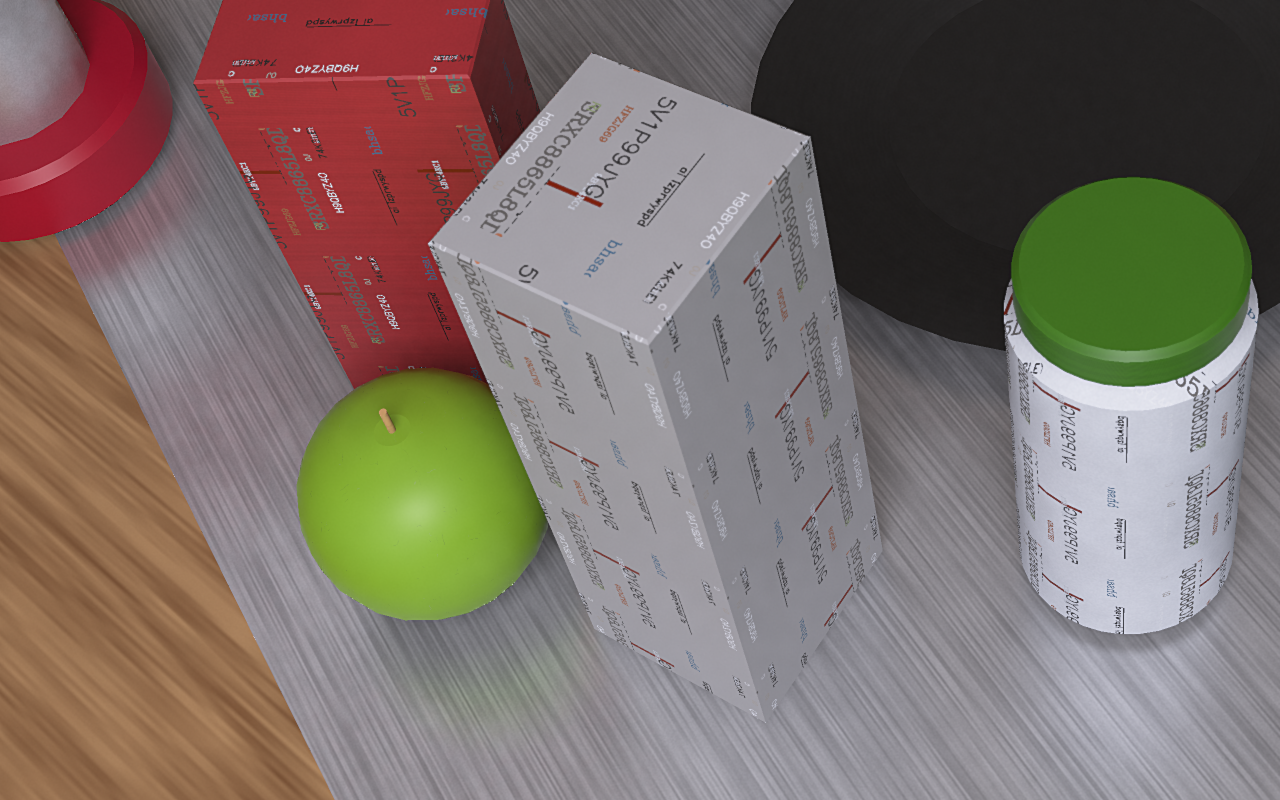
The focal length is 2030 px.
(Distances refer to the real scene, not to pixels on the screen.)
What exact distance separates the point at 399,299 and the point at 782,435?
0.17 meters

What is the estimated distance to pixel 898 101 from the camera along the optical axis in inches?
30.11

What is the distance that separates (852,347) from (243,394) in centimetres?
22.5

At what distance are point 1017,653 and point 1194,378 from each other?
14.2 centimetres

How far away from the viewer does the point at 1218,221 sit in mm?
527

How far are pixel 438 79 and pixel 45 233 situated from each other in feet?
0.97

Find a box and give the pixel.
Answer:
(674, 372)

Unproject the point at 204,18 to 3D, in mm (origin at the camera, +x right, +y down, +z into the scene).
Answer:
(-187, -163, 870)

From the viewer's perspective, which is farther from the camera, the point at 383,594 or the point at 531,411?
the point at 383,594

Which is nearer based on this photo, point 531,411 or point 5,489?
point 531,411

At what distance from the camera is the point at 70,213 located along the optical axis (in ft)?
2.63

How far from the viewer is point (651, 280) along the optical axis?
48.0 cm

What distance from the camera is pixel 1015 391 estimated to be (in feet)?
1.83

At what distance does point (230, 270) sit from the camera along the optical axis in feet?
2.58

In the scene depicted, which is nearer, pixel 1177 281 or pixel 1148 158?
pixel 1177 281

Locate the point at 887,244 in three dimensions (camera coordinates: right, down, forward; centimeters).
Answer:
(8.8, -5.5, 71.8)

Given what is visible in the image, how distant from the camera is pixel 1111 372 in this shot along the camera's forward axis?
20.30 inches

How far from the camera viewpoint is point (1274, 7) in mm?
750
